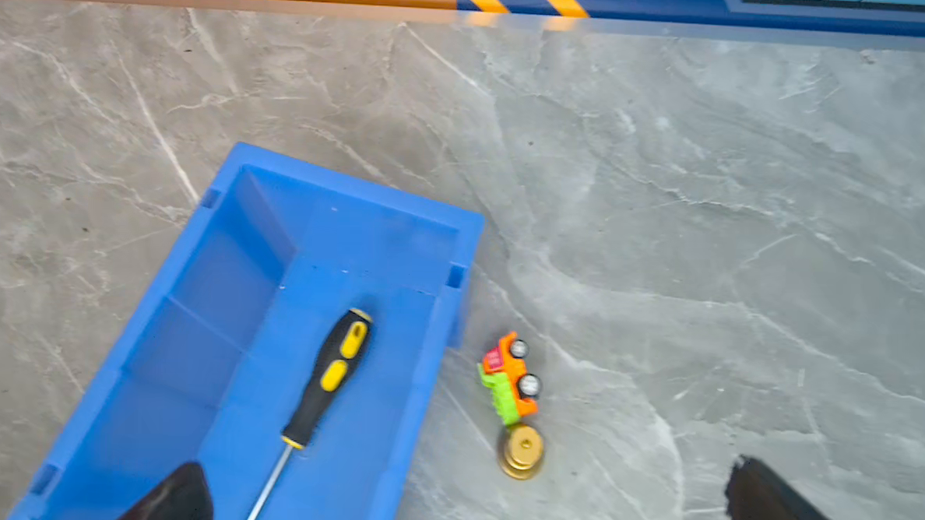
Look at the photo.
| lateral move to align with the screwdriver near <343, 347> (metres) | left 0.078 |
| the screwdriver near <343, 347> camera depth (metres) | 0.333 |
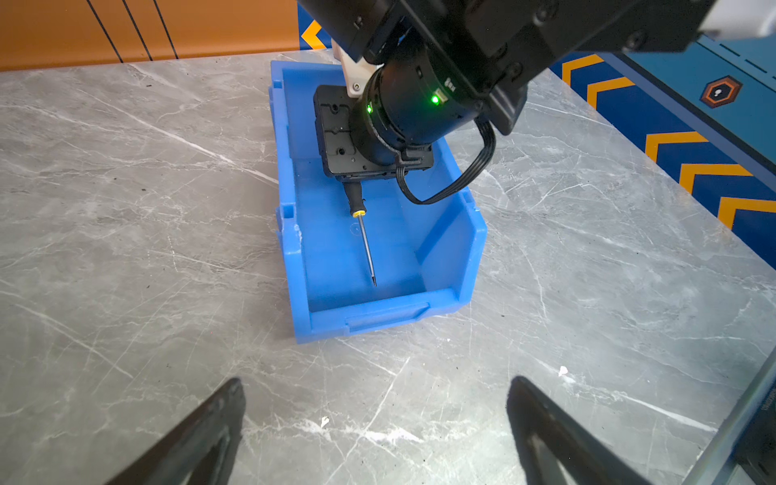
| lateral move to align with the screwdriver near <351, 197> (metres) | left 0.023 |
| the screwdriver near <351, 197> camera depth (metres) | 0.254 |
